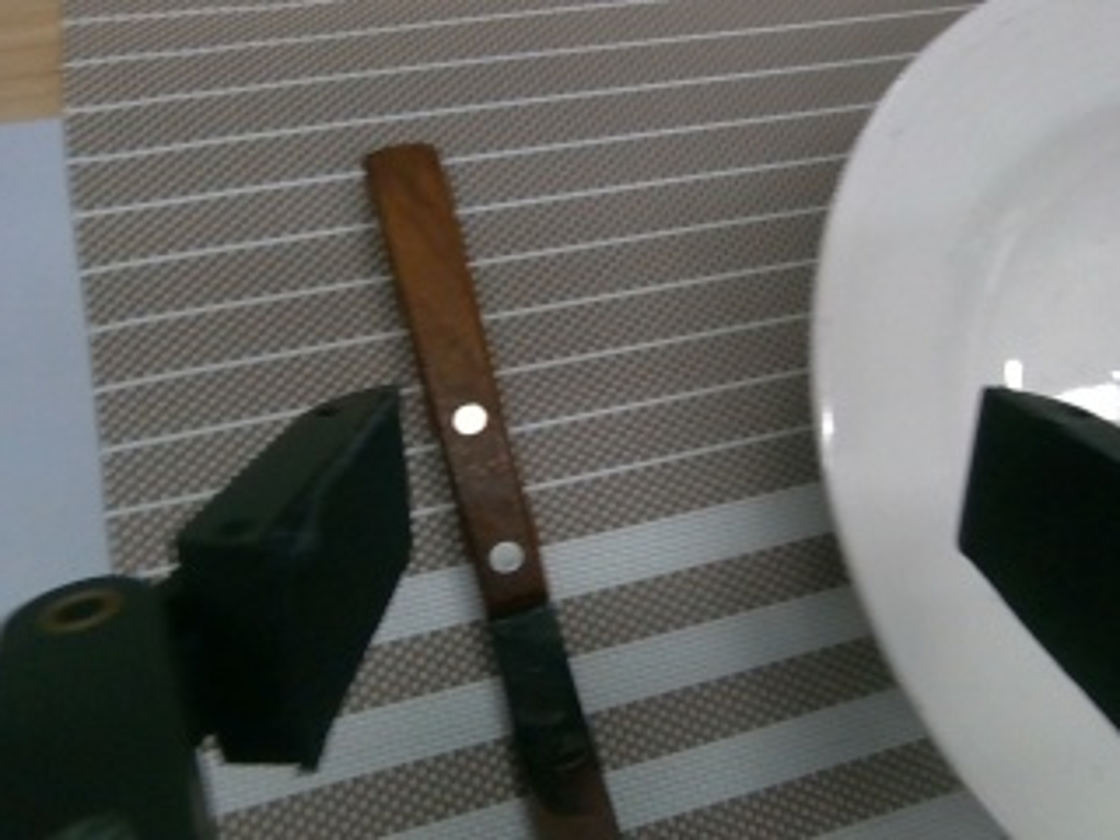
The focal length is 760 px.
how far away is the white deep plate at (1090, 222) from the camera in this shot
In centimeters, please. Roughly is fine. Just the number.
18
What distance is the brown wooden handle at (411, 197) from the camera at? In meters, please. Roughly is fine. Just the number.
0.16
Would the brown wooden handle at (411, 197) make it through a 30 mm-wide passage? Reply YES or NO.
YES
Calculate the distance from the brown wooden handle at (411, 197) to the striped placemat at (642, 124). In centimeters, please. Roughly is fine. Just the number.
6
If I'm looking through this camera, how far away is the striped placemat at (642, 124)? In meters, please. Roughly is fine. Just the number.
0.18
